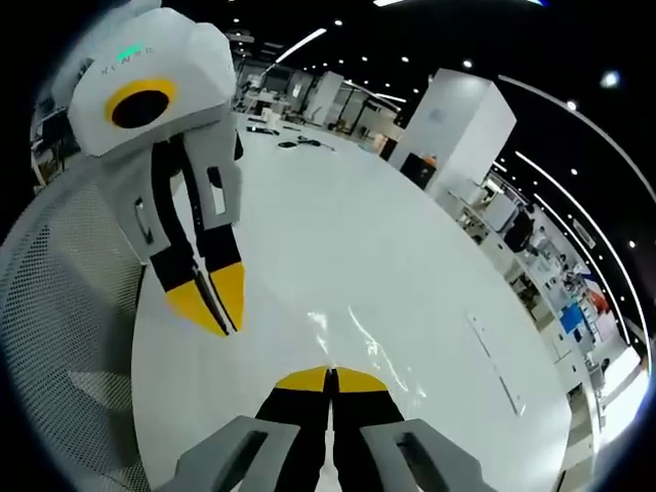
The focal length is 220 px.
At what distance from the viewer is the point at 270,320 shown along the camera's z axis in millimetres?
240

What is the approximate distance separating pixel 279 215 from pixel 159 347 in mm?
310

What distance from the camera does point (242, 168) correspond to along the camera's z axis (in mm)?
486

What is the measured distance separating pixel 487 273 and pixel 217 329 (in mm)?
938

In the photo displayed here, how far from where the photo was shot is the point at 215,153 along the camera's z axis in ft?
0.31

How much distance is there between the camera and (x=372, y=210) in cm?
60.0

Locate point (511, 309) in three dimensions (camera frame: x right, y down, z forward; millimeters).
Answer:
(708, 174, 602)

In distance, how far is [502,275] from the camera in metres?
1.69

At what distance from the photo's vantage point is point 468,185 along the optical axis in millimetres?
2011

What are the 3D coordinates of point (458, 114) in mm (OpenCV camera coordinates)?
(1550, -1793, 1773)

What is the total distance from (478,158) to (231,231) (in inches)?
120.39

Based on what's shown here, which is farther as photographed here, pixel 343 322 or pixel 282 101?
pixel 282 101

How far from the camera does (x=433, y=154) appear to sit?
7.095 feet

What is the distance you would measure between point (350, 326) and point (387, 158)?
3264 millimetres

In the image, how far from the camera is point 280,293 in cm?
27.3

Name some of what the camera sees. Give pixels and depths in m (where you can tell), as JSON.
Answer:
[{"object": "mesh chair", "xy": [62, 308]}, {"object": "bag", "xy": [338, 323], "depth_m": 0.277}]

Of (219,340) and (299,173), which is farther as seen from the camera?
(299,173)

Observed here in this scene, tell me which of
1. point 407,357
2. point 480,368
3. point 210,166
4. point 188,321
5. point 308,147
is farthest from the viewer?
point 308,147
